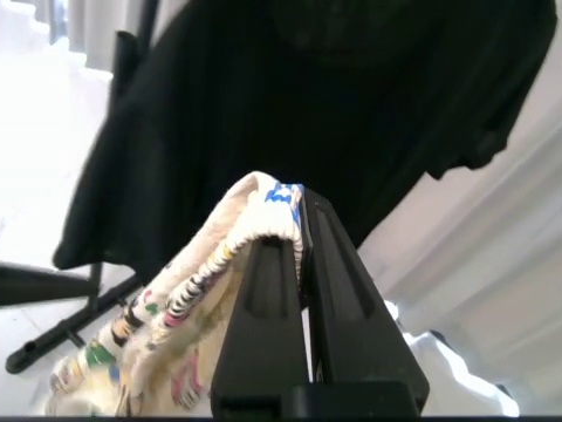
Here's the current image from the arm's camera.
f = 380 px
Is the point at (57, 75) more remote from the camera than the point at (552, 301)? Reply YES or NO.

YES.

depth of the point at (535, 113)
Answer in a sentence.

Relative to the camera, the point at (535, 113) sits at a depth of 0.86 m.

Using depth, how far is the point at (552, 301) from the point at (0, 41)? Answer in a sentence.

The distance of the point at (552, 301) from the point at (0, 41) is about 2.16 m.

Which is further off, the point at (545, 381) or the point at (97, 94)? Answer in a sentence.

Of the point at (545, 381) and the point at (97, 94), the one sitting further away is the point at (97, 94).

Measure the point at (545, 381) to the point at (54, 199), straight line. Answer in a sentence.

The distance from the point at (545, 381) to the point at (54, 199) is 1.63 m.

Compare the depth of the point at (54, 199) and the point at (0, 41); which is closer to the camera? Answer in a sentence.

Comparing the point at (54, 199) with the point at (0, 41), the nearer to the camera is the point at (54, 199).

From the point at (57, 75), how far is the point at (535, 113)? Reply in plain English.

Straight-line distance, the point at (57, 75) to the point at (535, 113): 1.64 m.

